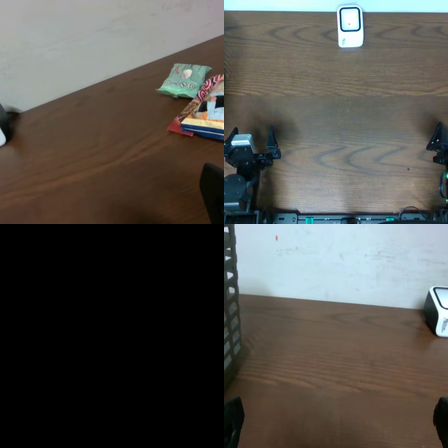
<question>Camera-to-small green packet at (183, 78) range?
[A] 0.13 m
[B] 0.42 m
[C] 0.24 m
[D] 0.73 m</question>
<answer>B</answer>
<question>The small green packet at (183, 78) is on the left or the right of the end effector?
[A] left
[B] right</question>
<answer>B</answer>
